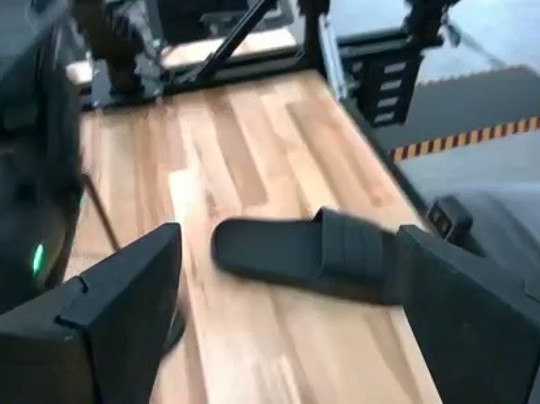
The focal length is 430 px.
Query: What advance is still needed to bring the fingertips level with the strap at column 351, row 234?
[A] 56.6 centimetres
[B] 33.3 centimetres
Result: [B]
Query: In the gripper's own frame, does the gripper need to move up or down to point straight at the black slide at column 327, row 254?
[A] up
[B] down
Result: [B]
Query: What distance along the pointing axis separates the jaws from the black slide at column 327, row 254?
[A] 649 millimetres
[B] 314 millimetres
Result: [B]
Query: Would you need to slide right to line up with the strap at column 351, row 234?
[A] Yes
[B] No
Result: [A]
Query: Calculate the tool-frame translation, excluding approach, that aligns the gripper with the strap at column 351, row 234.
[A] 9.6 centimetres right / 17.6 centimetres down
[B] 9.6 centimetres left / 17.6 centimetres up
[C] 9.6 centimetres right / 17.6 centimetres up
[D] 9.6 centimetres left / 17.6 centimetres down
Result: [A]
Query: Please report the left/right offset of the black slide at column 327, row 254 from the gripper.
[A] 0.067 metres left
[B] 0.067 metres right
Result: [B]
